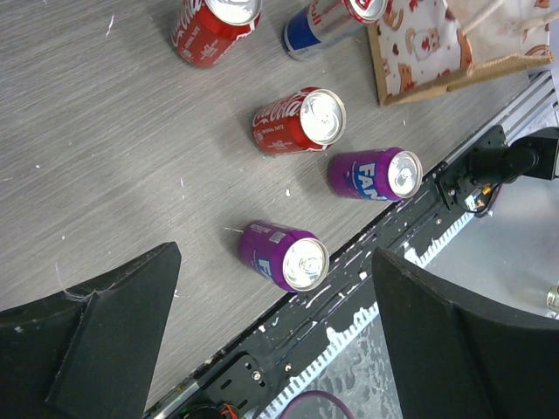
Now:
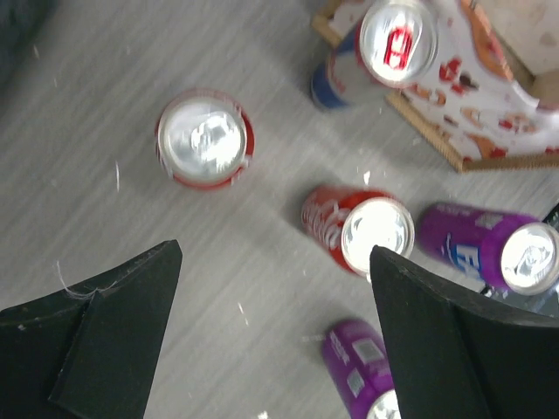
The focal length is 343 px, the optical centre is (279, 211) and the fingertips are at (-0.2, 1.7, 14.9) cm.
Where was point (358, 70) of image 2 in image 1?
[339, 1]
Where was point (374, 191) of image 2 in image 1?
[322, 88]
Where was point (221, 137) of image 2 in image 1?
out of view
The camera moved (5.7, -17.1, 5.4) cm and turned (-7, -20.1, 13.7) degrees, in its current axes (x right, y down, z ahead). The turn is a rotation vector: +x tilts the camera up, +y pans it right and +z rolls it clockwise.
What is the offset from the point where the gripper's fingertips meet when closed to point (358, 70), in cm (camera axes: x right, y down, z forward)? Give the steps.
Match in image 1: (339, 1)
Lens distortion: small
Without the rotation = (339, 1) rotated by (7, 20.1, -13.7) degrees = (417, -117)
Shift in y = -117 - 70 = -187 px
Pixels from centre = -117 - 211 = -328 px
Depth = (focal length * move down - pixels from centre * move ahead) / shift = (343 * (-17.1) - (-328) * 5.4) / (-187) = (-5865.3 - (-1771.2)) / (-187) = -4094.1 / (-187) = 21.9 cm
Right of the camera = (x - centre x) * depth / focal length = (358 - 279) * 21.9 / 343 = 5.0 cm
Down from the camera = (y - centre y) * depth / focal length = (70 - 211) * 21.9 / 343 = -9.0 cm
From the fingertips = (right, down, depth) - fingertips = (5.0, -9.0, 21.9) - (-0.2, 1.7, 14.9) = (5.2, -10.7, 7.0) cm
Between the fingers? no
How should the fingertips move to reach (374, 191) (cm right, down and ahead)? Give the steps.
Match in image 1: (322, 88)
Lens distortion: small
Without the rotation = (322, 88) rotated by (7, 20.1, -13.7) degrees = (418, -1)
Shift in y = -1 - 191 = -192 px
Pixels from centre = -1 - 211 = -212 px
Depth = (focal length * move down - pixels from centre * move ahead) / shift = (343 * (-17.1) - (-212) * 5.4) / (-192) = (-5865.3 - (-1144.8)) / (-192) = -4720.5 / (-192) = 24.6 cm
Right of the camera = (x - centre x) * depth / focal length = (374 - 279) * 24.6 / 343 = 6.8 cm
Down from the camera = (y - centre y) * depth / focal length = (191 - 211) * 24.6 / 343 = -1.4 cm
From the fingertips = (right, down, depth) - fingertips = (6.8, -1.4, 24.6) - (-0.2, 1.7, 14.9) = (7.0, -3.1, 9.7) cm
Between the fingers? no
